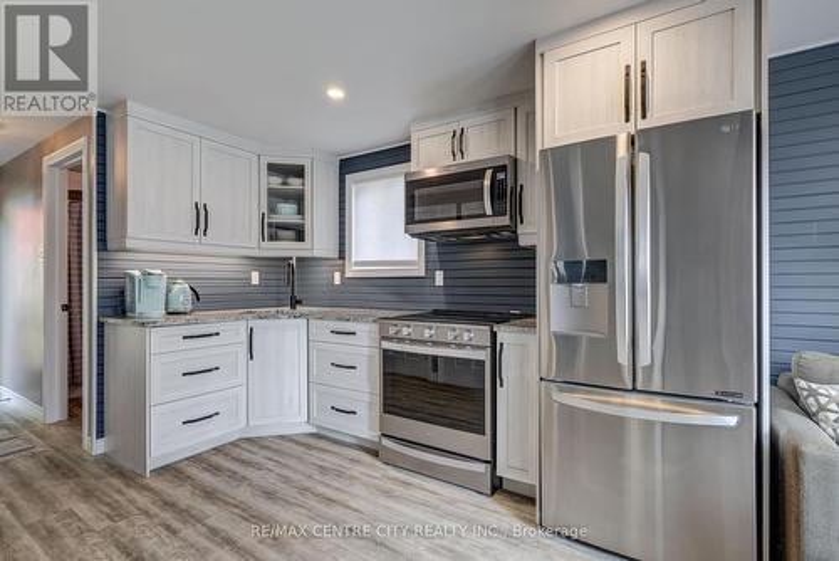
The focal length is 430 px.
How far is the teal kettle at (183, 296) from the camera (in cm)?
334.7
